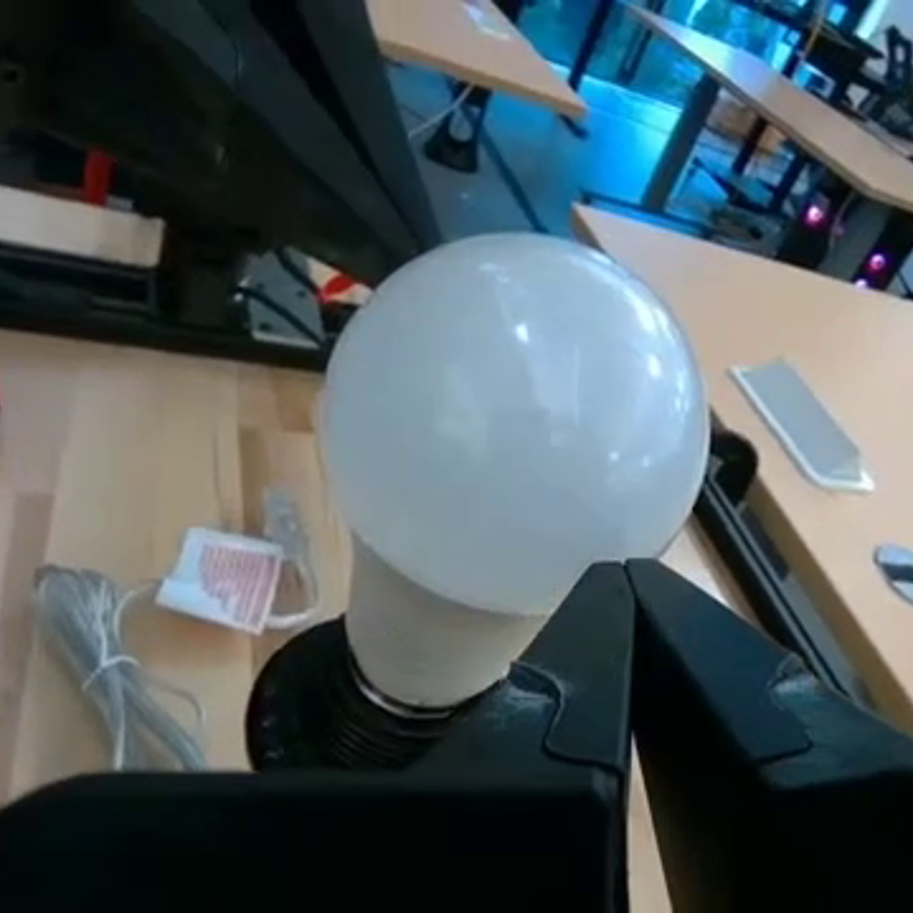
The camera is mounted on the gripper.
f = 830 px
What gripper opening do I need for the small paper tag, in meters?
0.050 meters.
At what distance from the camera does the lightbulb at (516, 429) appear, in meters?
0.111 meters.
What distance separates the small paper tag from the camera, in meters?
0.404 meters.
